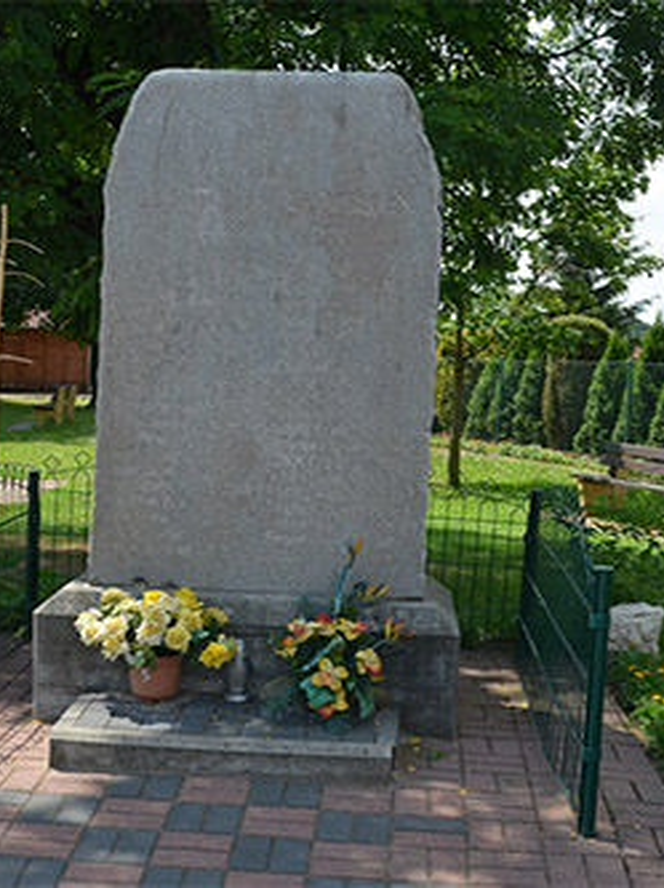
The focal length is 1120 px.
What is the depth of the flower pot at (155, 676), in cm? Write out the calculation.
Edges: (128, 677), (182, 677)
Real size ~ 27.1 cm
Apparent size = 182 - 128 = 54 px
Depth = focal length * real size / apparent size = 1120 * 27.1 / 54 = 562.1 cm
